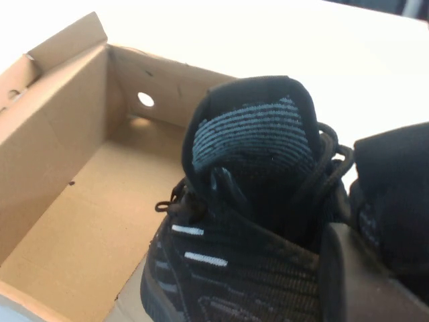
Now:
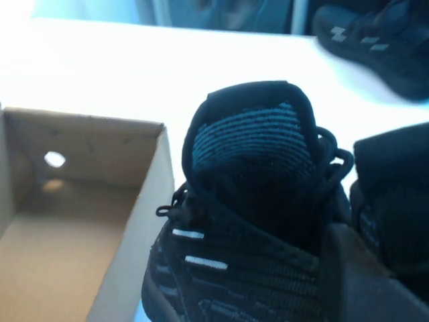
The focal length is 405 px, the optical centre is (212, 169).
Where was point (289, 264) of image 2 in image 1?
moved
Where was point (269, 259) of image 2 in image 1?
moved
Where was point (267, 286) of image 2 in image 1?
moved
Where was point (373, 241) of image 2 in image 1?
on the gripper
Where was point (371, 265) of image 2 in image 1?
on the gripper
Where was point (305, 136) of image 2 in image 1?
moved
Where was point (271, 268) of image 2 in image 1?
moved
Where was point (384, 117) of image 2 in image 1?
out of view
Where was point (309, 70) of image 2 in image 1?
out of view
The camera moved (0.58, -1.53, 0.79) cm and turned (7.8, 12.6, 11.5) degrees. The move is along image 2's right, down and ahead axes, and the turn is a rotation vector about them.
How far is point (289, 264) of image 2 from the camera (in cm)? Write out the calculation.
In image 1: it moved, so can't triangulate
Depth ≈ 12.9 cm
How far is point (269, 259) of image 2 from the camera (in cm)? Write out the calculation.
In image 1: it moved, so can't triangulate
Depth ≈ 13.3 cm
